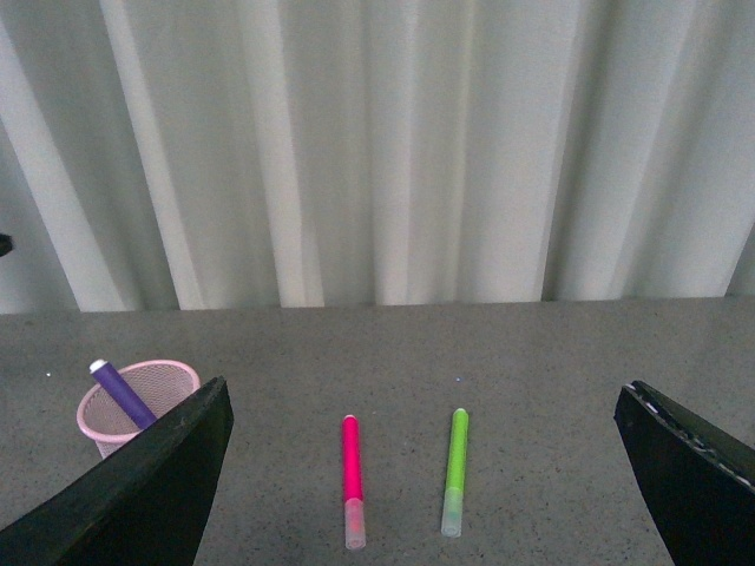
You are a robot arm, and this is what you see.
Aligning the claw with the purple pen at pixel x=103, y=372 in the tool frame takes 7.6 inches to the left and 5.3 inches down.
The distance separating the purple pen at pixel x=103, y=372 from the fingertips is 11.3 inches.
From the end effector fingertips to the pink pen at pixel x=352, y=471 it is 13.6 inches.
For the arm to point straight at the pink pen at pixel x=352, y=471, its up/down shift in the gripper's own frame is 10.9 inches down.
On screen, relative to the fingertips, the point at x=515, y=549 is lower.
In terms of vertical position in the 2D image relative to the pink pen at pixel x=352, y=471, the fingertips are further up.
